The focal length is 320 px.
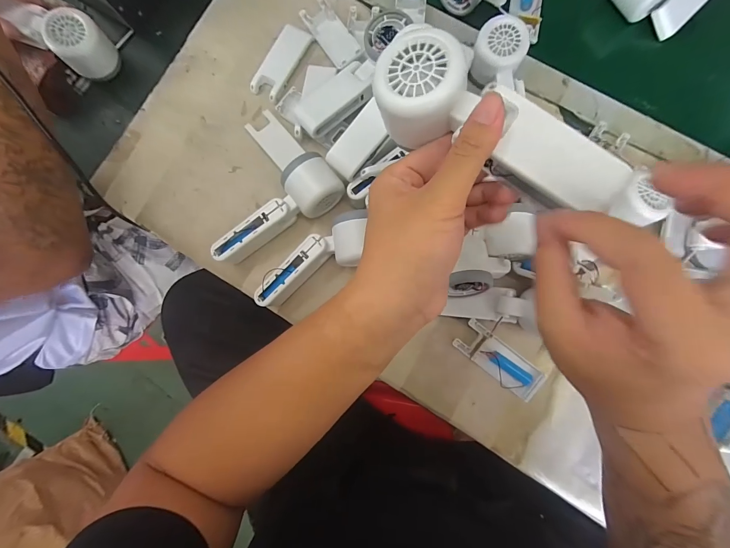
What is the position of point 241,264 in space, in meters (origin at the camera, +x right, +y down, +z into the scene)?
(-0.156, -0.012, 0.402)

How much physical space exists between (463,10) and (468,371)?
0.453m

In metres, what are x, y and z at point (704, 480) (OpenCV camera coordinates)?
(0.187, 0.113, 0.175)

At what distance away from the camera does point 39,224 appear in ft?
1.005

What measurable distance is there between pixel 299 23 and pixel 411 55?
1.051ft

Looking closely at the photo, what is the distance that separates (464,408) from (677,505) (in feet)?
0.670

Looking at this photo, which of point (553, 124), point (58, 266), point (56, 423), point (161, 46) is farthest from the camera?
point (56, 423)

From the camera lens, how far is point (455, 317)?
1.228 ft

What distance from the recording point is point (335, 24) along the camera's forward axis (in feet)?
1.371

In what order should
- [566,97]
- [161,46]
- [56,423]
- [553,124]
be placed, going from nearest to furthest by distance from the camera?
1. [553,124]
2. [566,97]
3. [161,46]
4. [56,423]

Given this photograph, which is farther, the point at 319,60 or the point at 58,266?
the point at 319,60

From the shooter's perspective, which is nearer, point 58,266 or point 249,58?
point 58,266

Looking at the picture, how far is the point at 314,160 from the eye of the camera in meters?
0.364

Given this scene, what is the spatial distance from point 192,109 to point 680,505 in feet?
1.920

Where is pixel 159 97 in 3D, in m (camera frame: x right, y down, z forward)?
(-0.273, -0.235, 0.424)

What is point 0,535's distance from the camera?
2.328 ft

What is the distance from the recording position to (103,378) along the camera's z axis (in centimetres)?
127.5

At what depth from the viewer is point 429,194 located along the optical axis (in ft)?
0.588

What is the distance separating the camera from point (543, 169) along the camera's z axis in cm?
19.1

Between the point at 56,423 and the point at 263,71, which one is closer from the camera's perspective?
the point at 263,71

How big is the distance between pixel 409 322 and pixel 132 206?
1.353 ft

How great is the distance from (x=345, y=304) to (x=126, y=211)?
1.243 ft

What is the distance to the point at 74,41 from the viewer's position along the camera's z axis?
37.1cm
